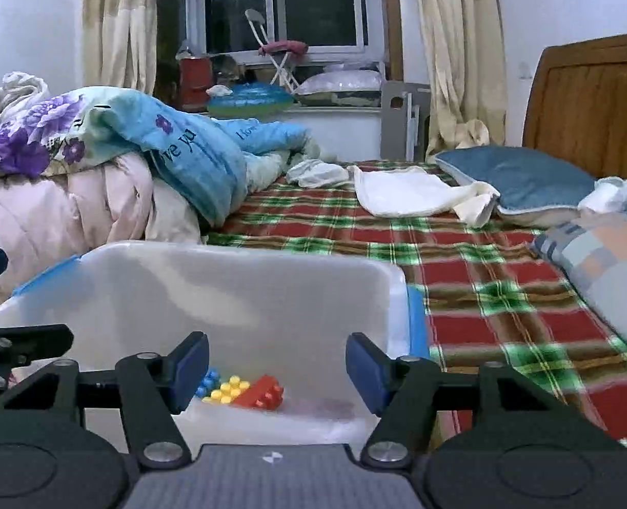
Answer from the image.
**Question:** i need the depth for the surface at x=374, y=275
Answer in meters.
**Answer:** Estimated at 0.280 meters.

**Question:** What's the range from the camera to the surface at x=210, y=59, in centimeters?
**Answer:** About 231.2 centimeters from the camera.

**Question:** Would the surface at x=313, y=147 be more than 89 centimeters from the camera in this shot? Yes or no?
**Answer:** Yes.

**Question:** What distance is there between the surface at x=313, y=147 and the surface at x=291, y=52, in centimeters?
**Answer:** Close to 130.2 centimeters.

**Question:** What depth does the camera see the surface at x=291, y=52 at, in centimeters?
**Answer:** I'd say 222.5 centimeters.

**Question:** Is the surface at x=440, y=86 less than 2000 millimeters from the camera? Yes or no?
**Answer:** Yes.

